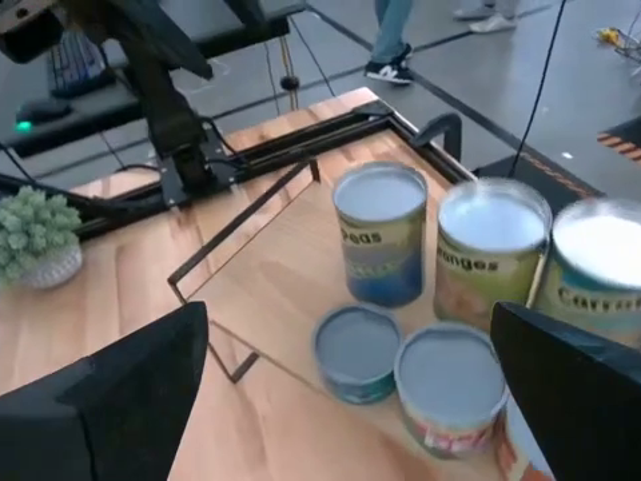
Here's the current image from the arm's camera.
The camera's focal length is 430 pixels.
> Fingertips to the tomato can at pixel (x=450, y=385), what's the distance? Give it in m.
0.163 m
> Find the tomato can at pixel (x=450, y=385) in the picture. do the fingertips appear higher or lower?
Higher
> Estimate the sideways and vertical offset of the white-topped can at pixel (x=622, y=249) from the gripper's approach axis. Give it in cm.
16.0 cm to the right, 3.1 cm down
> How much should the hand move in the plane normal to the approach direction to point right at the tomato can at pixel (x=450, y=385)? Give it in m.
0.066 m to the right, 0.106 m down
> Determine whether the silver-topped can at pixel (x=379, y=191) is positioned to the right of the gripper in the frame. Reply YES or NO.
YES
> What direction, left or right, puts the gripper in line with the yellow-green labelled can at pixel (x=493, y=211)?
Right
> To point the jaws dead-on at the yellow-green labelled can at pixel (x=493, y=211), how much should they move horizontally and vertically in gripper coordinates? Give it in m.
0.103 m to the right, 0.023 m down
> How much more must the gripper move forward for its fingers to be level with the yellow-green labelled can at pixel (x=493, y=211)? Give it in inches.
6.8 in
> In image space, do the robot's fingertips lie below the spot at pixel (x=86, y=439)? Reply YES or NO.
NO
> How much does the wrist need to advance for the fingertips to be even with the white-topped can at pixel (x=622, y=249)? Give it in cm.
12.7 cm
